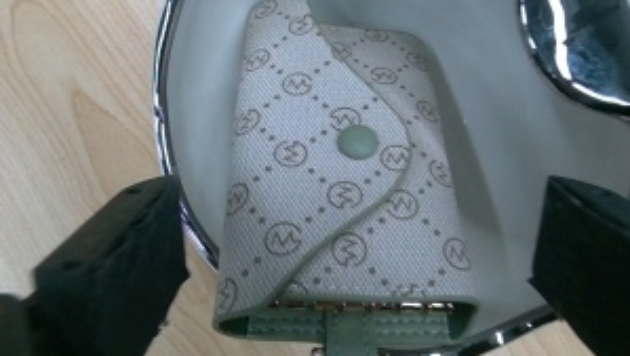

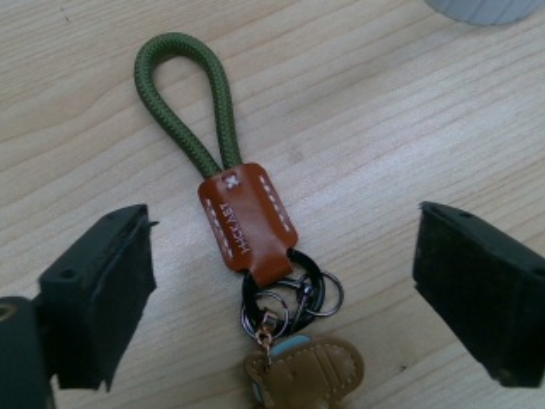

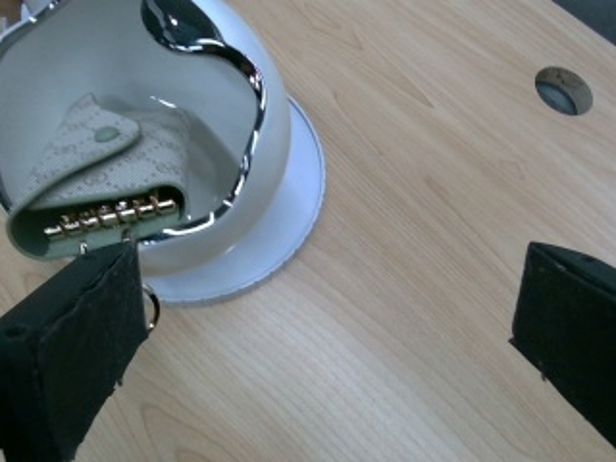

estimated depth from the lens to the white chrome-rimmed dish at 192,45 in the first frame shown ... 13 cm
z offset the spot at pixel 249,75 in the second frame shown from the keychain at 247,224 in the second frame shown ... 2 cm
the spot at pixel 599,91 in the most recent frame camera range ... 35 cm
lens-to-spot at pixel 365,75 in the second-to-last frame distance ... 15 cm
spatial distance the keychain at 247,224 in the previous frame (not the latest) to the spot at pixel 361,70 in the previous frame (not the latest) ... 8 cm
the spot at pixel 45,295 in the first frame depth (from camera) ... 6 cm
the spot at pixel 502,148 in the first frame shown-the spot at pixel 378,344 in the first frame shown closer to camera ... the spot at pixel 378,344 in the first frame shown
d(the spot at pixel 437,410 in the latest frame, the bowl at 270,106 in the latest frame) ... 19 cm
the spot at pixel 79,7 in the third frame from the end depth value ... 19 cm
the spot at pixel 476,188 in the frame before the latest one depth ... 14 cm
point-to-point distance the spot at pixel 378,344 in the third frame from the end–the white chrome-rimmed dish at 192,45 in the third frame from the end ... 9 cm
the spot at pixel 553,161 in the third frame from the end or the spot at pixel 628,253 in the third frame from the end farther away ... the spot at pixel 553,161 in the third frame from the end
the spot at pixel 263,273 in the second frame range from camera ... 12 cm
